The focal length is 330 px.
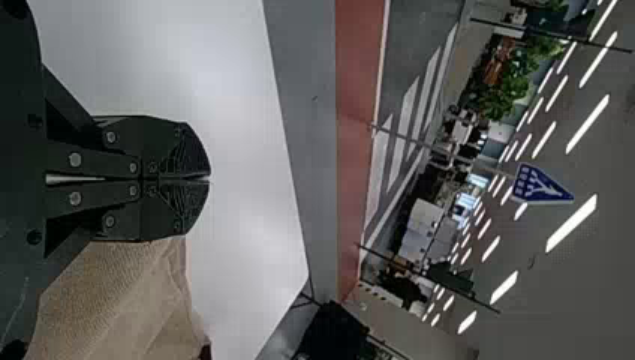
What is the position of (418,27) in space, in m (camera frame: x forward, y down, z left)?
(3.845, -1.798, -1.203)

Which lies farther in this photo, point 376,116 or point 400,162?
point 400,162

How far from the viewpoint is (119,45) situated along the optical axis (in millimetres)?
278

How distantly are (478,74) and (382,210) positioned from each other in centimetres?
709.0

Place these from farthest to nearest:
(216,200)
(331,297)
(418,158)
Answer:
(418,158), (331,297), (216,200)

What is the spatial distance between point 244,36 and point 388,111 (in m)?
3.94

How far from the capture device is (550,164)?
7081 mm

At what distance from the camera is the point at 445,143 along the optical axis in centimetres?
806.0

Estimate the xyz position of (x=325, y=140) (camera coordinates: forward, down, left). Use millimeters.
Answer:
(2754, -325, -68)

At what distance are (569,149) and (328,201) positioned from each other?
5.56 meters

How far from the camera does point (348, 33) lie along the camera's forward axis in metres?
2.35

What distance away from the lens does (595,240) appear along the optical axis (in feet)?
12.75

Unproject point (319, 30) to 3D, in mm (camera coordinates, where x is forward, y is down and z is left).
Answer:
(2009, -918, -13)

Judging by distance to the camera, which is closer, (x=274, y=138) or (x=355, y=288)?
(x=274, y=138)

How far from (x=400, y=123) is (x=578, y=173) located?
309.9 centimetres

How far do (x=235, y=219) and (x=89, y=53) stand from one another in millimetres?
331

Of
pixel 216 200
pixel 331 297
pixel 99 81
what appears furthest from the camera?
pixel 331 297

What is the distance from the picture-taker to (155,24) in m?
0.30

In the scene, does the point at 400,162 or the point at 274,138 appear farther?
the point at 400,162

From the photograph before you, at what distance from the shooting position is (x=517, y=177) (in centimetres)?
303.4

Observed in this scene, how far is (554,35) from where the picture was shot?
5.20 m

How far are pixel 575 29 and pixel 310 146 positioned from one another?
5.24m

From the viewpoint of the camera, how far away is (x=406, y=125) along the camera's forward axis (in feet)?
17.55
